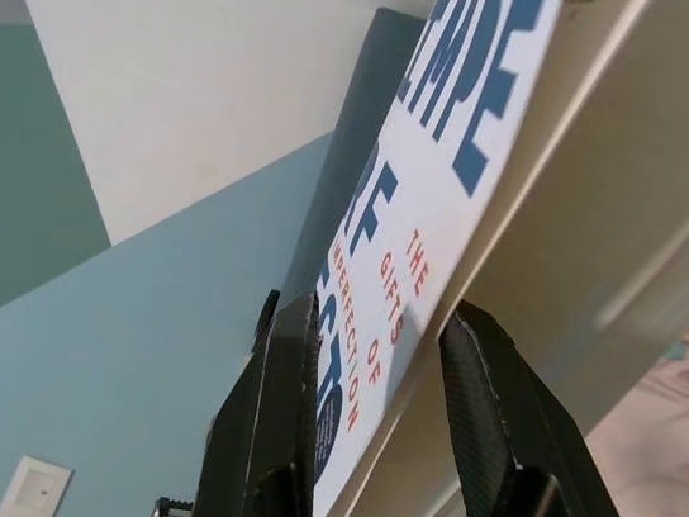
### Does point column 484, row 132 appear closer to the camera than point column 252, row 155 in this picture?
Yes.

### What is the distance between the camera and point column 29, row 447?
832 millimetres.

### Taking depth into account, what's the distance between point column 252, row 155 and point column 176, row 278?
260 millimetres.

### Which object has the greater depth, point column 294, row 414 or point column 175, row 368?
Point column 175, row 368.

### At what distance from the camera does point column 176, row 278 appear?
893 millimetres.

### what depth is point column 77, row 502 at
824 millimetres.

